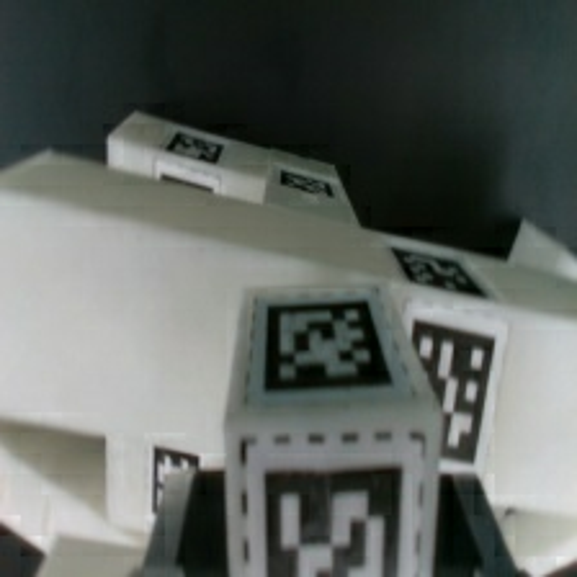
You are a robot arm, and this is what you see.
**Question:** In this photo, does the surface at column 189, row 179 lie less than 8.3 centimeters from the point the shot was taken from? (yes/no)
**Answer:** no

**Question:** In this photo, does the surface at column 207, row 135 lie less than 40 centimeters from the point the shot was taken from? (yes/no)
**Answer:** yes

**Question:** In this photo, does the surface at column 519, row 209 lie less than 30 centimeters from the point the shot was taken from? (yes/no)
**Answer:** yes

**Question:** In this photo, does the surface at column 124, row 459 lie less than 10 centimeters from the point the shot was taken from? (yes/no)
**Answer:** no

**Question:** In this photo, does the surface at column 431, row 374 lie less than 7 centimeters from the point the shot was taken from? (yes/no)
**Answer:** no

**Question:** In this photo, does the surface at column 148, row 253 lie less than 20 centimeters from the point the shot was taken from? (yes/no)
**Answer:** yes

